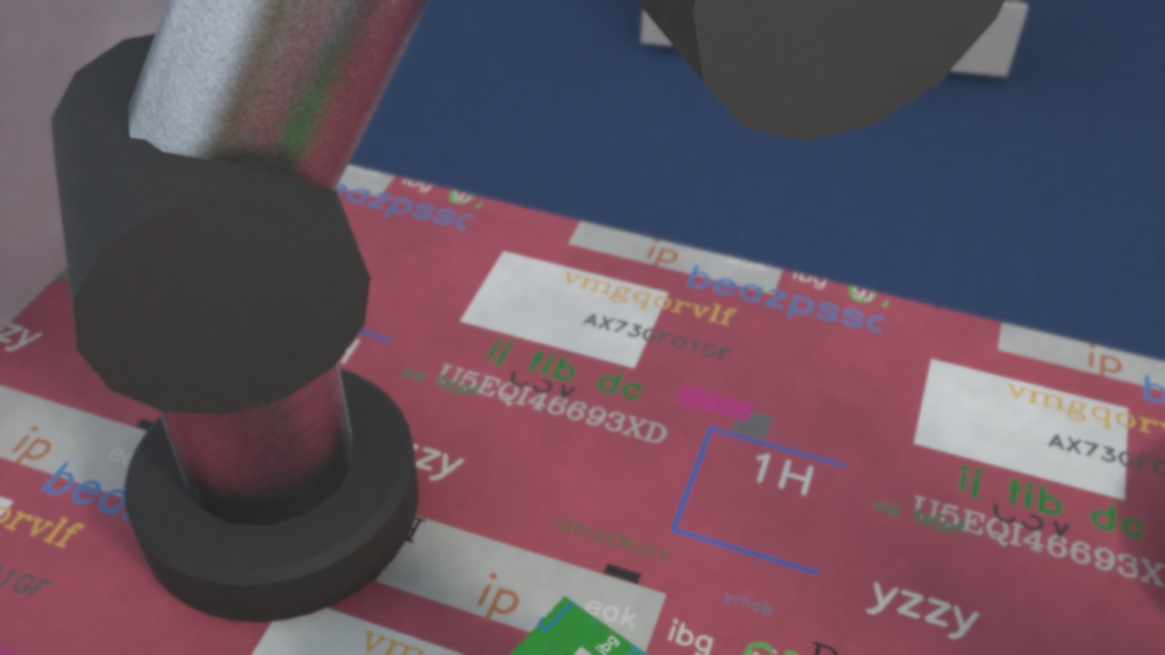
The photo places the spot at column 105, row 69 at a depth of 15.5 inches.
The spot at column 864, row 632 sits 18.8 inches from the camera.
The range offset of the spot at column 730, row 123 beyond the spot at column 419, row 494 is 50.2 inches.
